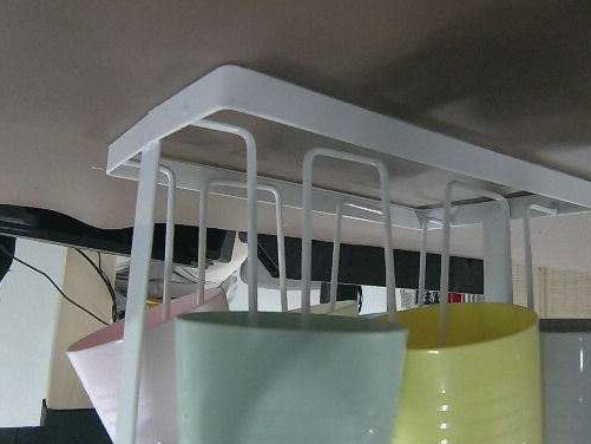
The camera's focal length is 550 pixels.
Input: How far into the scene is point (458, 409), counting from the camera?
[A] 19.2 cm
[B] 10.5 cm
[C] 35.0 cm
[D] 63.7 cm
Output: [A] 19.2 cm
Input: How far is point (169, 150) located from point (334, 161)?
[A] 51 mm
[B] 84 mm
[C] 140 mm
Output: [B] 84 mm
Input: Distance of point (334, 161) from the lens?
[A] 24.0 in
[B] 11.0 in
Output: [B] 11.0 in
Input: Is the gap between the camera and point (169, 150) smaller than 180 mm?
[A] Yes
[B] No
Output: [B] No
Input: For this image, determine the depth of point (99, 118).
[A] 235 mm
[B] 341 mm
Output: [A] 235 mm
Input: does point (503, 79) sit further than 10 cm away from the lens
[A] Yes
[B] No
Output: [A] Yes
